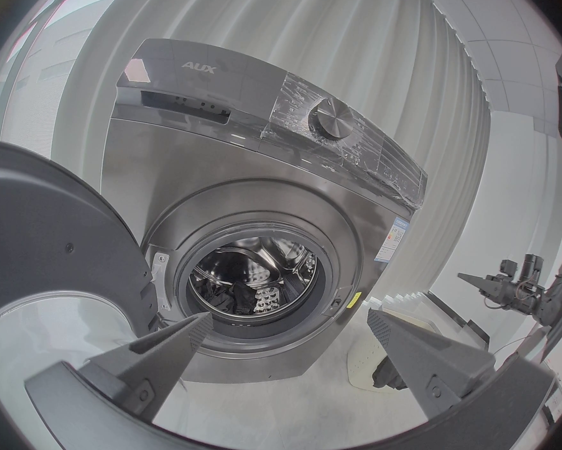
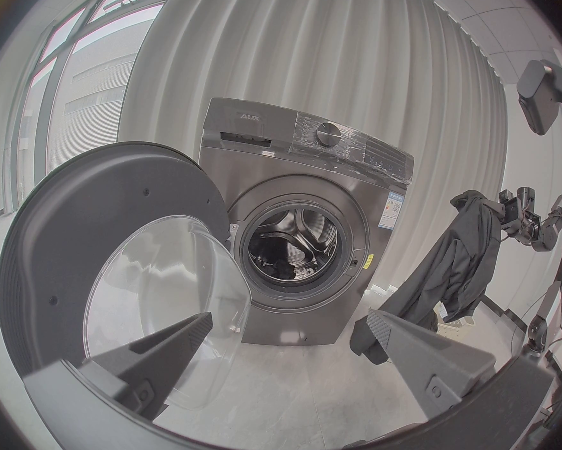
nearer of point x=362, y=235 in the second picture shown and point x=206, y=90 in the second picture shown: Point x=362, y=235 in the second picture shown
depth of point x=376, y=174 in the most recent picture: 0.392 meters
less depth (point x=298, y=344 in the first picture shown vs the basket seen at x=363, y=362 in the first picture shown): Point x=298, y=344 in the first picture shown
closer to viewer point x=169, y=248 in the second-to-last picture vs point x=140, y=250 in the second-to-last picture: Point x=140, y=250 in the second-to-last picture
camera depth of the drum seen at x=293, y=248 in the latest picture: 0.789 meters
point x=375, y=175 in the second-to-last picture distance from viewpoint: 0.243 meters
